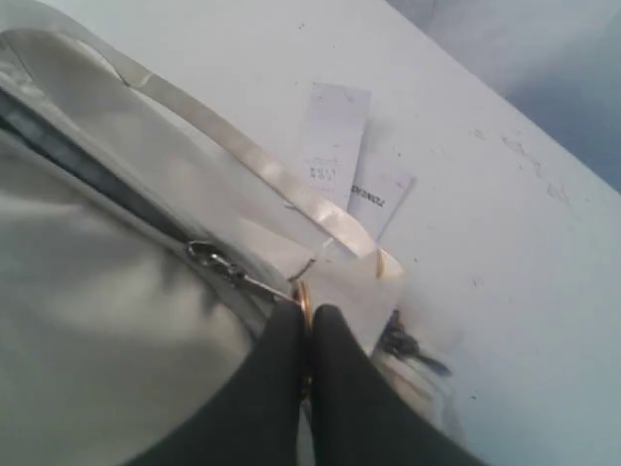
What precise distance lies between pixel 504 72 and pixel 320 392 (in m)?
0.47

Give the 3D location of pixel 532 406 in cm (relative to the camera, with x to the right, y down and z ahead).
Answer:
(14.0, 10.9, 31.6)

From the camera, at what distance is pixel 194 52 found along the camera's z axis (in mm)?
416

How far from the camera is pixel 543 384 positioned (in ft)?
1.05

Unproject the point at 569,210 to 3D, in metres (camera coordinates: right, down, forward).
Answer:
(0.190, -0.017, 0.361)

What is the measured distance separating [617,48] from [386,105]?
177 mm

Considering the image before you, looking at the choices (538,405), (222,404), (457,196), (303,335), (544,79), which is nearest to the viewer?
(222,404)

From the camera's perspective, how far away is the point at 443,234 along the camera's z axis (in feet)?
1.17

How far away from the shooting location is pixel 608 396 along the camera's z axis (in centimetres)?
31.7

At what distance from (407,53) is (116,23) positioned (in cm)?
25.8

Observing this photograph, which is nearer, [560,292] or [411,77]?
[560,292]

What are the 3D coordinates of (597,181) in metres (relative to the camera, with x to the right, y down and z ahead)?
(0.216, -0.039, 0.369)

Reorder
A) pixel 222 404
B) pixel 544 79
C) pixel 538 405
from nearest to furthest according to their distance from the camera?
pixel 222 404
pixel 538 405
pixel 544 79

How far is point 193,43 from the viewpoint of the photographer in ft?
1.38

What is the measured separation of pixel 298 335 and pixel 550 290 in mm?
294

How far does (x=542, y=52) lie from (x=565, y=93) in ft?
0.14

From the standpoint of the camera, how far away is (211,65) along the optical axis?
41.1cm

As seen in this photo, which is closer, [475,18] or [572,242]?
[572,242]

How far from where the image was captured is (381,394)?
8.0 centimetres

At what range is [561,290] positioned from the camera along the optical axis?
341 mm

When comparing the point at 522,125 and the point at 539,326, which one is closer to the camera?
the point at 539,326

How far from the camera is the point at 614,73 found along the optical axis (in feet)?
1.25

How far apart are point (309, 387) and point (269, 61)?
0.36 metres
